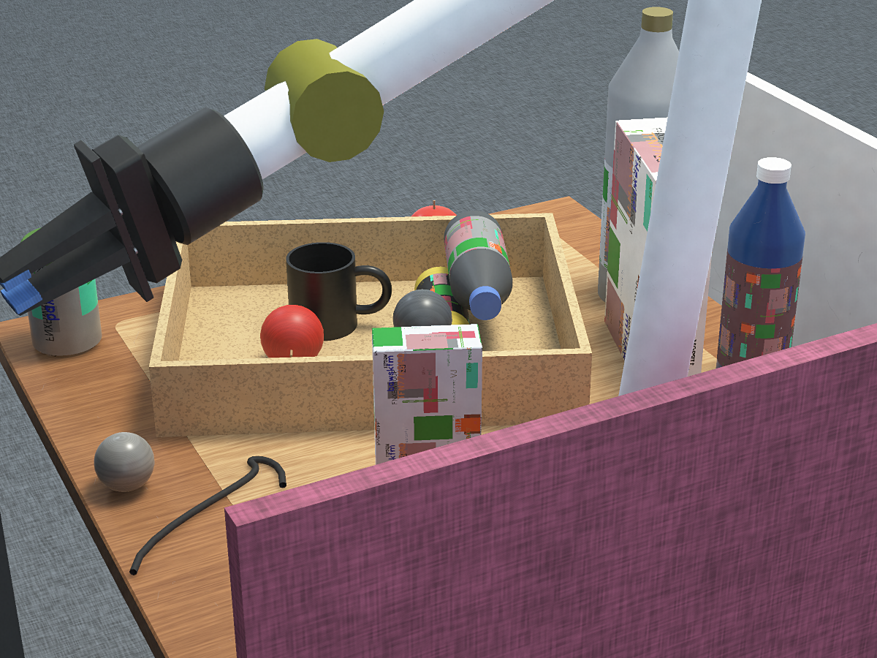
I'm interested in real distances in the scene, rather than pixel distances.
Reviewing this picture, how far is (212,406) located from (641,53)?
54.0 centimetres

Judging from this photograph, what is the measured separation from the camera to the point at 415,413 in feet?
4.123

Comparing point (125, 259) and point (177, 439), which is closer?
point (125, 259)

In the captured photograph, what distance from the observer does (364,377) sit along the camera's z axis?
1.440 m

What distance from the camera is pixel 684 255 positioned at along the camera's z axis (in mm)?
1097

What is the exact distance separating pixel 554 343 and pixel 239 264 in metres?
0.355

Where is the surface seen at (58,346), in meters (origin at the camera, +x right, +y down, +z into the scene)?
(-0.377, 0.017, 1.573)

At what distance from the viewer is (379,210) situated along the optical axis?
12.230ft

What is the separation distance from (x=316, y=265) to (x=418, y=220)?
0.126m

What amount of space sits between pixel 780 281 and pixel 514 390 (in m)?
0.268

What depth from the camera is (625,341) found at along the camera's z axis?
156.4 cm

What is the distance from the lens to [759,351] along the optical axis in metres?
1.504

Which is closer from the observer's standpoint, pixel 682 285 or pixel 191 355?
pixel 682 285

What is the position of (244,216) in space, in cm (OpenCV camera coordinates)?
(-45.3, -26.2, 370.1)

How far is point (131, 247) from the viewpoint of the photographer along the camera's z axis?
984 mm

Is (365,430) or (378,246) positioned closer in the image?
(365,430)

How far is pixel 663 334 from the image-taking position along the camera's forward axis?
1.125m
